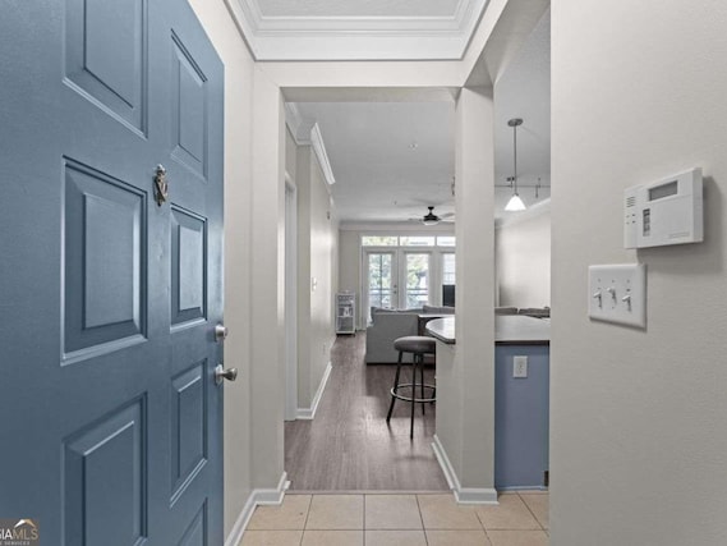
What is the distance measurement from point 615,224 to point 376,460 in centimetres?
231

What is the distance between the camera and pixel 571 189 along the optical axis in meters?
1.01

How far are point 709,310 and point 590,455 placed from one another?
468 mm

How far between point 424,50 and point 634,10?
156 cm

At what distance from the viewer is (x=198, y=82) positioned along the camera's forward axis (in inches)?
44.7

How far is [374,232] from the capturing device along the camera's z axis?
32.7 feet

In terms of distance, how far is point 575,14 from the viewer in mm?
988

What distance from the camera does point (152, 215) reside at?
34.7 inches

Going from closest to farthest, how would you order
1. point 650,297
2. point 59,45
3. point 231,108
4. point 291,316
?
point 59,45
point 650,297
point 231,108
point 291,316

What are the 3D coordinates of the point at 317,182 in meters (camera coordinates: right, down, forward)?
(-0.48, -0.95, 4.16)

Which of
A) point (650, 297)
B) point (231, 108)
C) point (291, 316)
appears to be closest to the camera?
point (650, 297)

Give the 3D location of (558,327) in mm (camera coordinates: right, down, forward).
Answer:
(530, 149, 1072)

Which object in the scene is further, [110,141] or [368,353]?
[368,353]

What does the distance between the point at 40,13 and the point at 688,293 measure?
3.56ft

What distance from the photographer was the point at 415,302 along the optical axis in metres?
10.1

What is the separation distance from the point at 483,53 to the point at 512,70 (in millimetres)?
998

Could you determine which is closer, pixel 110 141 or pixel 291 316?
pixel 110 141

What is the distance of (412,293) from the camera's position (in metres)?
10.1

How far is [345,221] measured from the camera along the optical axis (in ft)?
31.8

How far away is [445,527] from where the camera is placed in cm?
195

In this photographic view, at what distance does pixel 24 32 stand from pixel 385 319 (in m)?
5.47

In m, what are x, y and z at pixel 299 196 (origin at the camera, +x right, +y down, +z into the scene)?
(-0.57, -0.69, 3.57)

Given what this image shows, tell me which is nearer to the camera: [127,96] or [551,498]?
[127,96]
